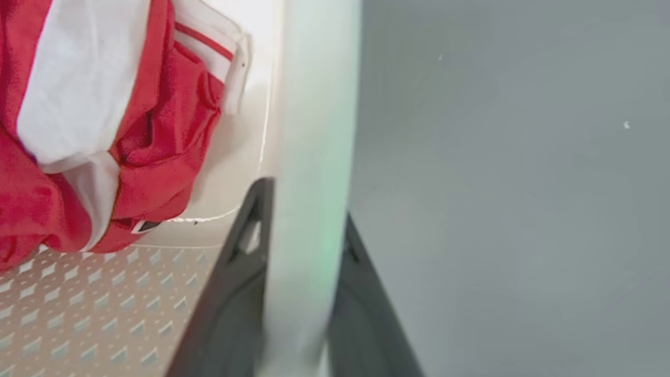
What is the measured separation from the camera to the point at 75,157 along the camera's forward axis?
0.724 ft

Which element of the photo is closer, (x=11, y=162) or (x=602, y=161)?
(x=11, y=162)

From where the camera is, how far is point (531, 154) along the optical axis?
302 millimetres

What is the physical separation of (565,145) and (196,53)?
22.0cm

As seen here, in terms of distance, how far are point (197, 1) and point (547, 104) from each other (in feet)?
0.69

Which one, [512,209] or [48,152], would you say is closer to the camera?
[48,152]

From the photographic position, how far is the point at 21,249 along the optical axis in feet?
0.74

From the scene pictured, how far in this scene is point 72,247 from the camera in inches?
8.94

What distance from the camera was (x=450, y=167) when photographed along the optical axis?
12.19 inches

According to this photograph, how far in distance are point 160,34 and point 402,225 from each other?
0.622 feet

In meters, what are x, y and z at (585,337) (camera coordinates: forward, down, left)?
(0.329, 0.095, -0.159)

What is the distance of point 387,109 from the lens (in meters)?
0.30

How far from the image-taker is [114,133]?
0.734ft

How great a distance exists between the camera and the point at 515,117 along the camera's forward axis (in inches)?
11.73

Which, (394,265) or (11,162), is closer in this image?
(11,162)

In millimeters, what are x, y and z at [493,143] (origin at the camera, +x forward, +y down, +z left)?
(303, -28, -95)

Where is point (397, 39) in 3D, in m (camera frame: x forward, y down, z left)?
(0.291, -0.090, -0.037)

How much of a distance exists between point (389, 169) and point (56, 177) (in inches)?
7.61

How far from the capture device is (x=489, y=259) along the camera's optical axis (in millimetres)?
323

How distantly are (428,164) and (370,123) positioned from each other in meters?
0.04

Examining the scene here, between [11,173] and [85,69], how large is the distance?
0.06m
